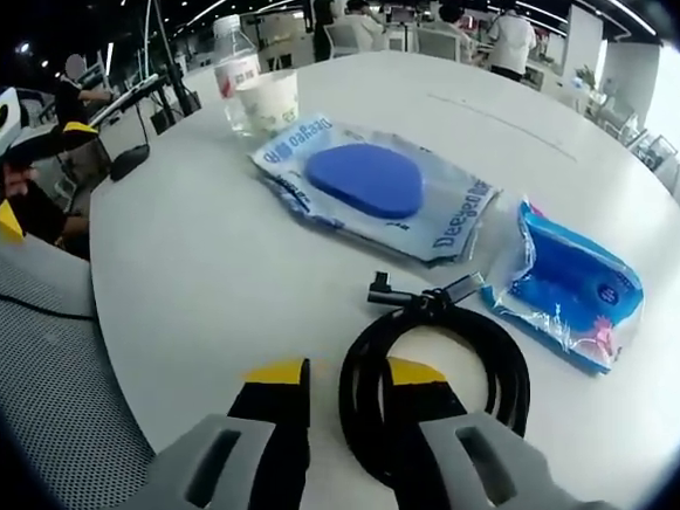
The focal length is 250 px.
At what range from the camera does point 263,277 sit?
0.528 feet

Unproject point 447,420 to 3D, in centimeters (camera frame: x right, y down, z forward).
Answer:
(3.1, 4.9, 5.6)

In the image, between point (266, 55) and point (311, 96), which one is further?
point (266, 55)

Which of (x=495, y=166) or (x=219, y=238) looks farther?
(x=495, y=166)

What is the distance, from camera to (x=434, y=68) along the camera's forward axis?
1.741 ft

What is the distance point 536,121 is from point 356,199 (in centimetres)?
45.8

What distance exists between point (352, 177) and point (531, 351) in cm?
18.7

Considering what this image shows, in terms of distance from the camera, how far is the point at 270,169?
8.44 inches

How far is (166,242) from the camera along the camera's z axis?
192 millimetres

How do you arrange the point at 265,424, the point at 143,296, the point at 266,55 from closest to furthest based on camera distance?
the point at 265,424 < the point at 143,296 < the point at 266,55

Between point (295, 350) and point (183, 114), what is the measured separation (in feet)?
2.989

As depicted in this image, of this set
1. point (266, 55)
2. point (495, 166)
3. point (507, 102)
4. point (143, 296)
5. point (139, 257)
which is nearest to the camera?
point (143, 296)

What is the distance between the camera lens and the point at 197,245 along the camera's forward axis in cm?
18.6

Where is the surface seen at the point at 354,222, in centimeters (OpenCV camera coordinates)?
(1.0, -2.3, 17.2)

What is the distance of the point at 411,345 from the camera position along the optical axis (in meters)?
0.126

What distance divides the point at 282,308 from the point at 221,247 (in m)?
0.079

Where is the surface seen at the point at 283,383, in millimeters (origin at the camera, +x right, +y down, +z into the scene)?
(-22, 49, 85)

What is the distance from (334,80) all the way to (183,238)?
18.40 inches

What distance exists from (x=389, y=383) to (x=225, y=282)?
0.130 metres

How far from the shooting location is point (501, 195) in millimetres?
194

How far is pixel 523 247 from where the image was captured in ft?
0.418

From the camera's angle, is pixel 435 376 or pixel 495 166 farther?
pixel 495 166

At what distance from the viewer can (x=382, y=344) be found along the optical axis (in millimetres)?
120
